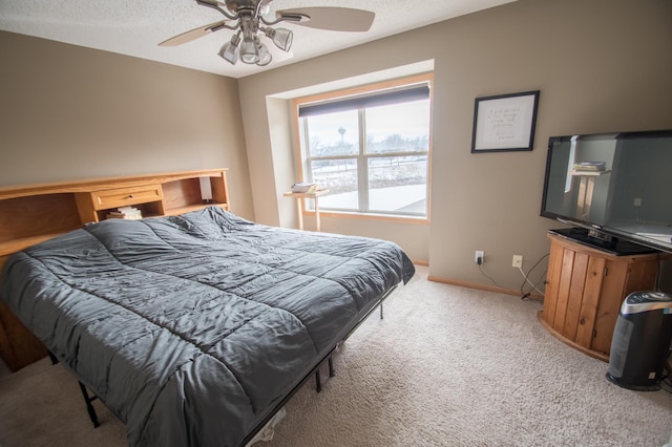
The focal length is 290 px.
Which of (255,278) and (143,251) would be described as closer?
(255,278)

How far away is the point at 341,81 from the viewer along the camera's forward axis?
3223mm

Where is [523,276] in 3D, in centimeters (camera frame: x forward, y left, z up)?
(260, -169, -48)

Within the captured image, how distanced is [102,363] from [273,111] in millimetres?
3421

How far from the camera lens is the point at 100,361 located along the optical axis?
1.13m

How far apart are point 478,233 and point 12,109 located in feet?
13.1

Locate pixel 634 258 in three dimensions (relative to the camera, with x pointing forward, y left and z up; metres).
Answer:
(1.66, -1.71, -0.20)

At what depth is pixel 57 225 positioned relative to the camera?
8.17 ft

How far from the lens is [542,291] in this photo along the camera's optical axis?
8.34 ft

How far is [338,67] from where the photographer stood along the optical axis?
3115mm

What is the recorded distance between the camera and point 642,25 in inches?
74.5

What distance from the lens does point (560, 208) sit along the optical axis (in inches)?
85.3

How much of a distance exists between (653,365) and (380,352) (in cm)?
149

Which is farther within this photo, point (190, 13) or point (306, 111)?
point (306, 111)

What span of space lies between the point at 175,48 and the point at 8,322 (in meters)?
2.56

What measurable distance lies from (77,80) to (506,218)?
397 cm

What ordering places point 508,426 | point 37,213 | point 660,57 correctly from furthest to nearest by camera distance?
point 37,213
point 660,57
point 508,426

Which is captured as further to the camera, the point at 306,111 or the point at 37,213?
the point at 306,111

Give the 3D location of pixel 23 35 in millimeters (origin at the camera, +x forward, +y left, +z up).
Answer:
(2240, 2420, 1460)

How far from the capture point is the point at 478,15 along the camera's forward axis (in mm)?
2348

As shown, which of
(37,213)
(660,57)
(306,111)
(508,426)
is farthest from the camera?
(306,111)

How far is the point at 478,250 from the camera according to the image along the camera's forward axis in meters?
2.76

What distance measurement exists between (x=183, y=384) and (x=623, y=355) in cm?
219
